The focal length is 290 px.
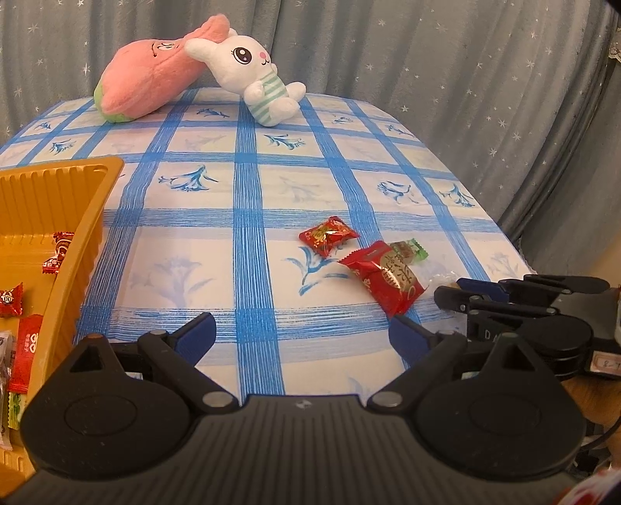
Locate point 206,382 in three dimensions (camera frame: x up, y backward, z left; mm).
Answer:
(-35, -66, 25)

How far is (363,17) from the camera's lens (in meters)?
0.530

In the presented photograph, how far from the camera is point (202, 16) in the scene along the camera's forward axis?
0.435 meters

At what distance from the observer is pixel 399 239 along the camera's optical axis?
285 millimetres

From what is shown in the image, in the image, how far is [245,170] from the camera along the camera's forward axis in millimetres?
320

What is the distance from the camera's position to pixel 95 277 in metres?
0.189

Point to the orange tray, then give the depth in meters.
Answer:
(70, 186), 0.187 meters

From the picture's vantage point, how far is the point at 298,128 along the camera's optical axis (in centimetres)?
43.5

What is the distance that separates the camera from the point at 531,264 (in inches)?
37.59

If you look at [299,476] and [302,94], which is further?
[302,94]

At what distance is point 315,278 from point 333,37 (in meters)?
0.565

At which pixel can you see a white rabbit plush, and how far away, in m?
[255,78], 0.358 m

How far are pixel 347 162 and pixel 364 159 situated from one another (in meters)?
0.034

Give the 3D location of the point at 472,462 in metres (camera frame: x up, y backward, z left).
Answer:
(-0.040, -0.035, -0.032)

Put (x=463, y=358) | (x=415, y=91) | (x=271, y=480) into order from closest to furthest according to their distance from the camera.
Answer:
(x=271, y=480) → (x=463, y=358) → (x=415, y=91)

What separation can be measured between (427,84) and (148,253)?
0.779 metres

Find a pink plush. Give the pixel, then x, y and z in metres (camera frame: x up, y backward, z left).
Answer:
(151, 74), at (0.249, -0.325, 0.219)

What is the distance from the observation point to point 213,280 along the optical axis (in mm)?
213

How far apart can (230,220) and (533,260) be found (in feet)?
4.124

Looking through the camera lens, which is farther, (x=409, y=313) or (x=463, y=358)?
(x=409, y=313)
